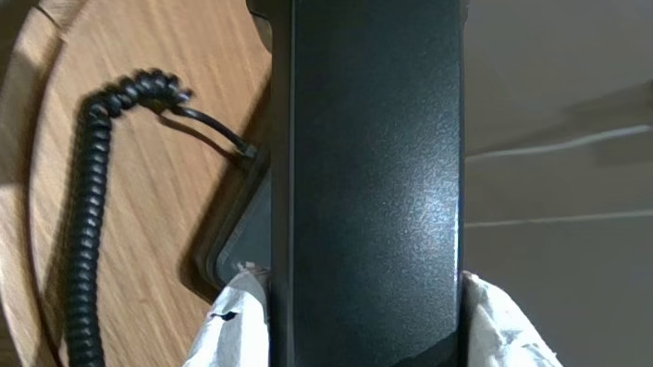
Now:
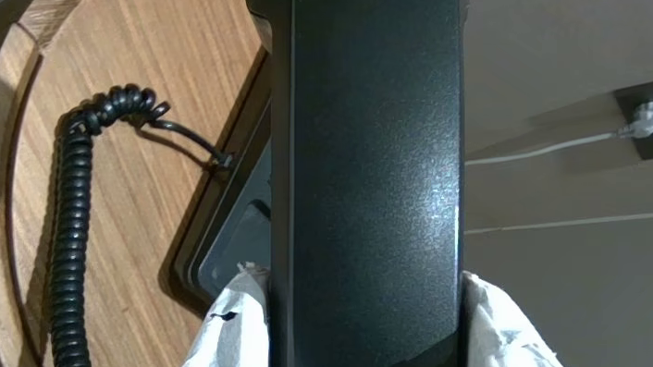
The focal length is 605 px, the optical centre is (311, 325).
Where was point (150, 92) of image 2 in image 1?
[173, 78]
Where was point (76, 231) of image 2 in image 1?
[90, 217]
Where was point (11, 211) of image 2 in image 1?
[29, 200]
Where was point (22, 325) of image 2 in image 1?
[39, 314]
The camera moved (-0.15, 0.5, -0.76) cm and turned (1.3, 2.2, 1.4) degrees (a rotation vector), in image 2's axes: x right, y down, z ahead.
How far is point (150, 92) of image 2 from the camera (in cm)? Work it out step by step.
In image 1: (173, 78)
Lens distortion: small
Corrected for the turn = (173, 78) rotated by (-1.3, -2.2, -1.4) degrees = (144, 95)
Disparity in x = 144 - 150 = -6 px, too small to triangulate
Depth by eye ~ 33.0 cm
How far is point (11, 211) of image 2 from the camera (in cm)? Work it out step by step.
In image 1: (29, 200)
Lens distortion: small
Corrected for the turn = (29, 200) rotated by (-1.3, -2.2, -1.4) degrees = (-1, 219)
Disparity in x = -1 - 11 = -12 px
Pixels from centre = -1 - 311 = -312 px
Depth = (focal length * move right - pixels from centre * move ahead) / disparity = (605 * (-0.15) - (-312) * (-0.76)) / (-12) = (-90.75 - 237.12) / (-12) = -327.87 / (-12) = 27.3 cm
